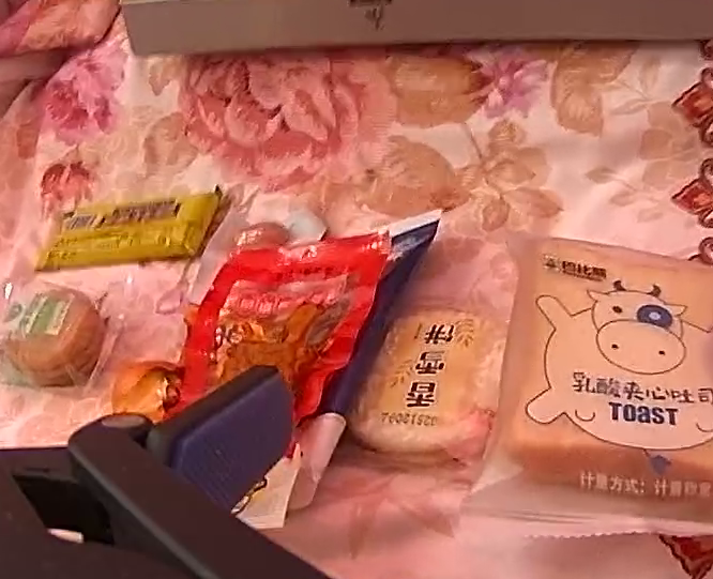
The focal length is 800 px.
shallower of the spot at <597, 161> and the spot at <97, 214> = spot at <597, 161>
camera range to the spot at <251, 356> (inches) = 11.8
the spot at <504, 534> distance from lens (inches) = 9.4
farther one between the spot at <445, 301> and the spot at <502, 415> = spot at <445, 301>
straight-line distance the spot at <445, 301> to the spot at <97, 214> (inches) = 8.8
true distance the spot at <597, 161> to the spot at <502, 415> (inches) = 7.5
straight-line distance the spot at <504, 534> to the spot at <251, 356> (inches) = 4.6
the spot at <563, 295> distance to camera (inches) = 10.8
